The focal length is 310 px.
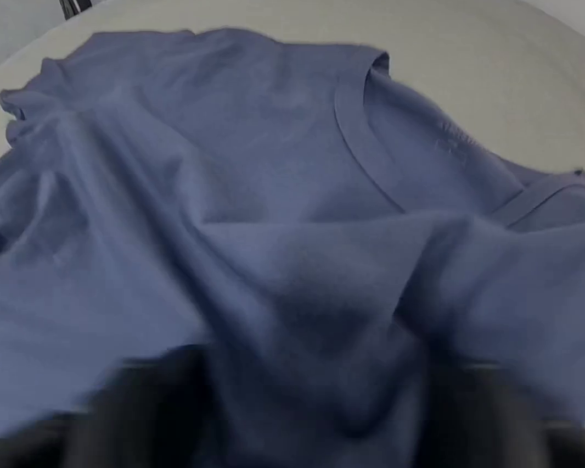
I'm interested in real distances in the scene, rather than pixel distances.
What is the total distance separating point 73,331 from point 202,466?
0.079 m

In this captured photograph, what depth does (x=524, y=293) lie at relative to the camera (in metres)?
0.080

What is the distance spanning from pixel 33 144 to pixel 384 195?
0.230 m

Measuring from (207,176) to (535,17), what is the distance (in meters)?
0.738

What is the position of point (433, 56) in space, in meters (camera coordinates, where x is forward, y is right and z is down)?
(0.228, 0.125, -0.155)

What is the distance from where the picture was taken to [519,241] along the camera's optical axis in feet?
0.287

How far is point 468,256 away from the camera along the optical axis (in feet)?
0.297

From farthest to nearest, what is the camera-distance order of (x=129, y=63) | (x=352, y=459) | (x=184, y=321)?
1. (x=129, y=63)
2. (x=184, y=321)
3. (x=352, y=459)

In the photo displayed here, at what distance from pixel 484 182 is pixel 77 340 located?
200mm

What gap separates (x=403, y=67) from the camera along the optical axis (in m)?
0.215

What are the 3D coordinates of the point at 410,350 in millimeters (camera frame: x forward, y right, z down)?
(95, 39, 39)

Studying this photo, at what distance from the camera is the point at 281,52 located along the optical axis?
22.2cm

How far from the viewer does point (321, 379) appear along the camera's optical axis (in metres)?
0.095

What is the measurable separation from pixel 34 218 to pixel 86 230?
0.132 ft

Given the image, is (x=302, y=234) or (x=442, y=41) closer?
(x=302, y=234)

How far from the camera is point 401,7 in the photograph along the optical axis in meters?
0.306

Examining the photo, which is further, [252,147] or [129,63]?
[129,63]

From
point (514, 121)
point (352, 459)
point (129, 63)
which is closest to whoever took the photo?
point (352, 459)

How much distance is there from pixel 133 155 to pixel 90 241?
0.055m

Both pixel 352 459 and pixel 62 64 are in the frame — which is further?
pixel 62 64

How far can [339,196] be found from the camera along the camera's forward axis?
141 millimetres

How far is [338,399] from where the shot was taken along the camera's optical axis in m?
0.093

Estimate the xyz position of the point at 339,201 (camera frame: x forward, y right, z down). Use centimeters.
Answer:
(13.9, 2.1, -1.4)
